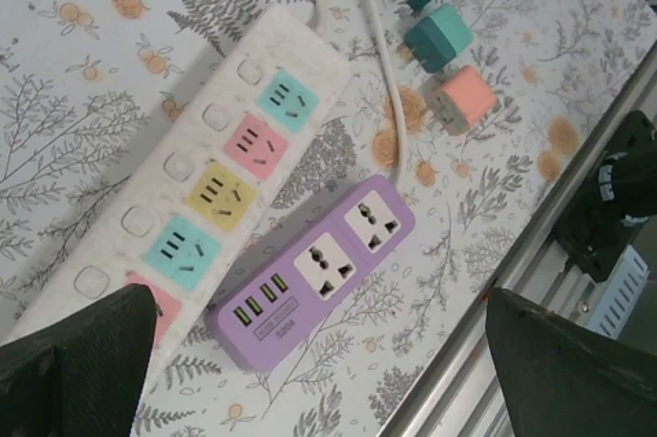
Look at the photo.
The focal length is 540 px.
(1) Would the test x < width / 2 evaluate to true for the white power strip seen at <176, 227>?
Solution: yes
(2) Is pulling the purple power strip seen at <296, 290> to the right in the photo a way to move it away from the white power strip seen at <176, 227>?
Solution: yes
